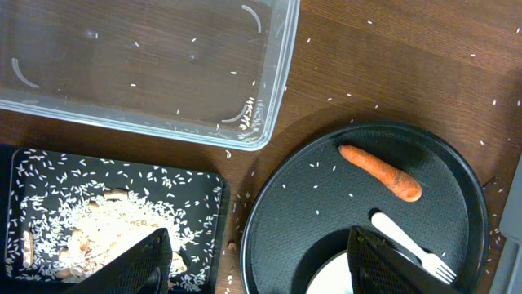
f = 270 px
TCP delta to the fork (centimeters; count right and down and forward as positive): [+26.1, +26.1, +20.8]
